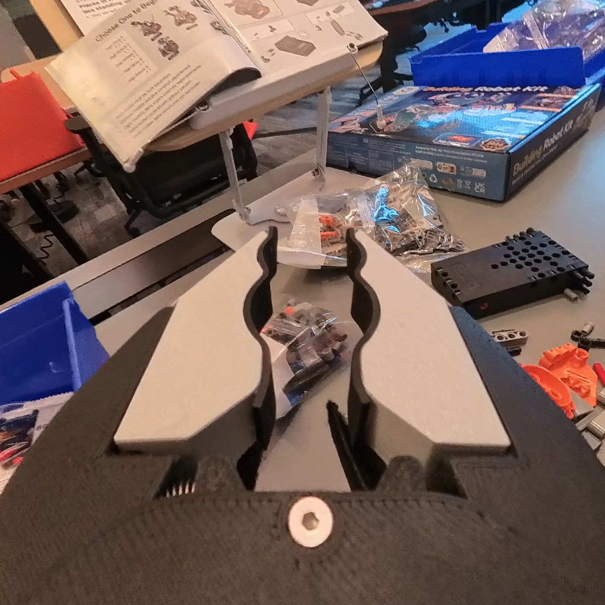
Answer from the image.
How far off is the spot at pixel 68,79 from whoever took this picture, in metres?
0.328 m
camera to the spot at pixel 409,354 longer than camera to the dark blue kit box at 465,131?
No
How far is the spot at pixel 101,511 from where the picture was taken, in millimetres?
58 mm
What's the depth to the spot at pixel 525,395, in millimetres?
71 mm
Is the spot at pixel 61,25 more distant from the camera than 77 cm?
No
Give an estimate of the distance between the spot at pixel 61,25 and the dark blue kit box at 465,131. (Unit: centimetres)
44.6 cm
